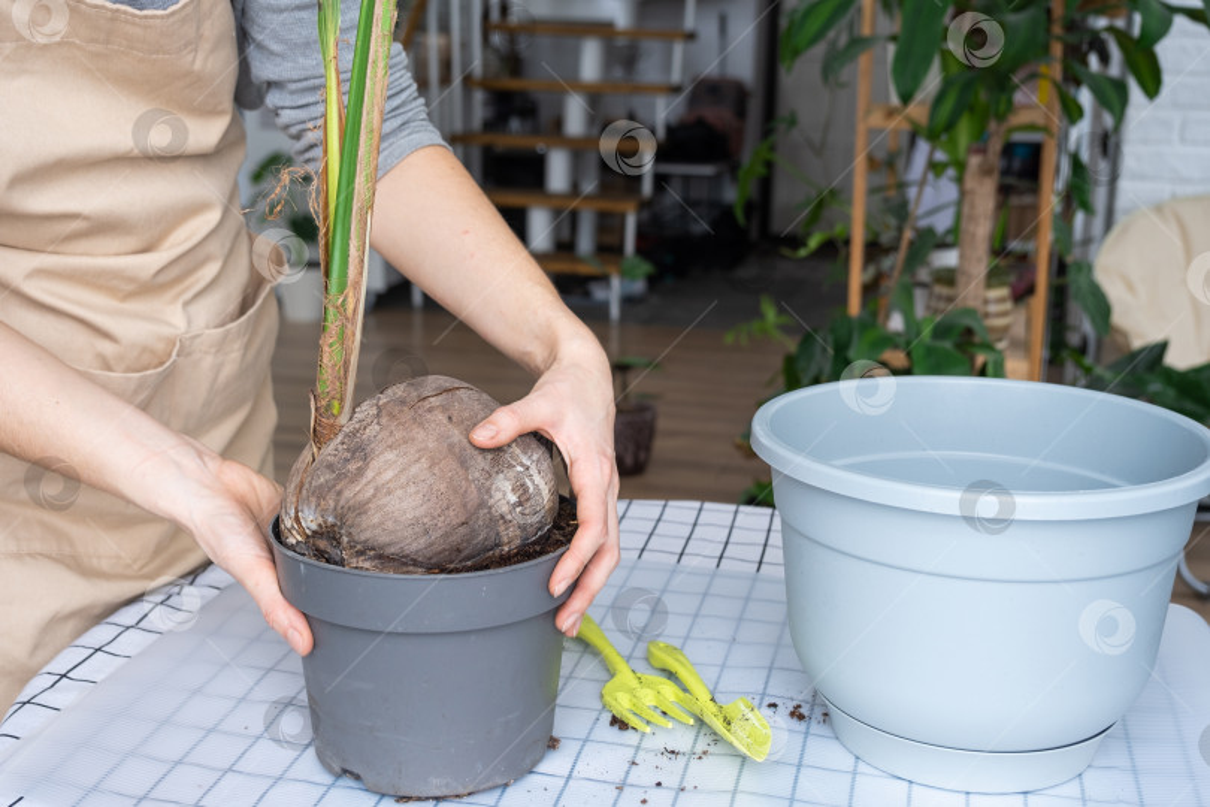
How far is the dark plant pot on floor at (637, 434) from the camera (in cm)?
298.8
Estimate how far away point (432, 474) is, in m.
0.607
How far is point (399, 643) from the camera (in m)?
0.614
